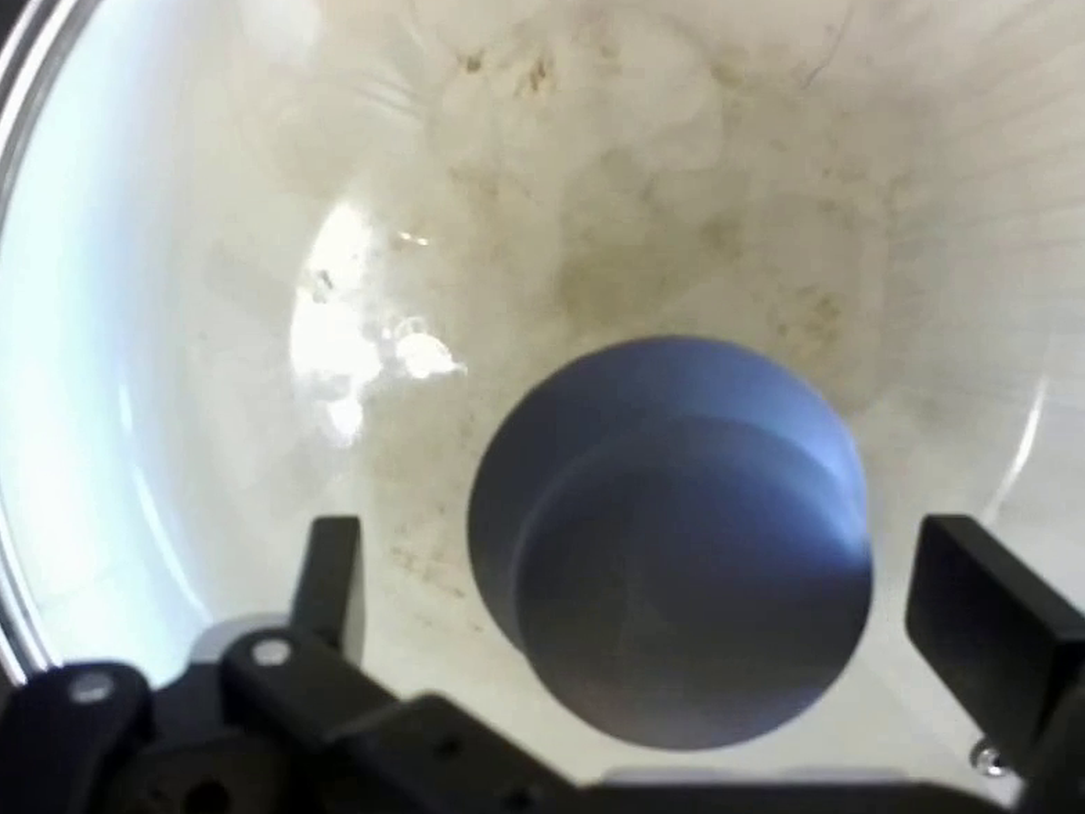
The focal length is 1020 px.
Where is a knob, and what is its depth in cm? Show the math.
Position in the image: (673, 551)
Edge pixels: (648, 339), (690, 750)
Size in pixels = √((690 - 648)² + (750 - 339)²) = 413 px
Physical size ≈ 6.4 cm
Depth = focal length · physical size / size in pixels = 1020 · 6.4 / 413 = 15.8 cm
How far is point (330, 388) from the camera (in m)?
0.27
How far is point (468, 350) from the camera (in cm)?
26.5
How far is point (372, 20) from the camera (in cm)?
23.6
